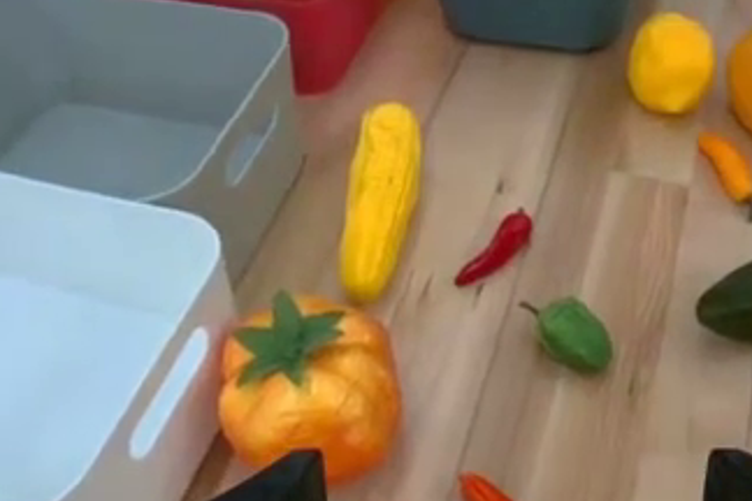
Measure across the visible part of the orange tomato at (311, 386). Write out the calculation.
Physical span ≈ 7.2 cm
Opposite edges: (221, 367), (400, 406)
Apparent span = √((400 − 221)² + (406 − 367)²) = 183 px
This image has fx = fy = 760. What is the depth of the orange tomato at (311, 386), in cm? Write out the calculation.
Distance from the camera = focal length × physical span / apparent span = 760 × 7.2 / 183 = 29.9 cm
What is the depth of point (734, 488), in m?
0.097
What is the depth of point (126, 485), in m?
0.277
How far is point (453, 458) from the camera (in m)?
0.334
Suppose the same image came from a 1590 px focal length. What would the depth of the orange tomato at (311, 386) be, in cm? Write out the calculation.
Distance from the camera = focal length × physical span / apparent span = 1590 × 7.2 / 183 = 62.6 cm
